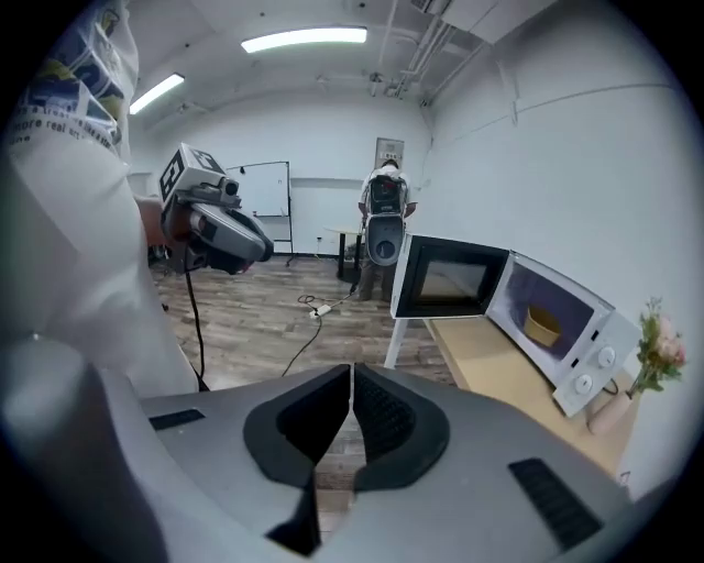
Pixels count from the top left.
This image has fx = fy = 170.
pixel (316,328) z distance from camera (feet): 4.7
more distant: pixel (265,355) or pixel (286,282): pixel (286,282)
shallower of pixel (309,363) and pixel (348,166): pixel (309,363)
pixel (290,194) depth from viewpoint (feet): 8.0
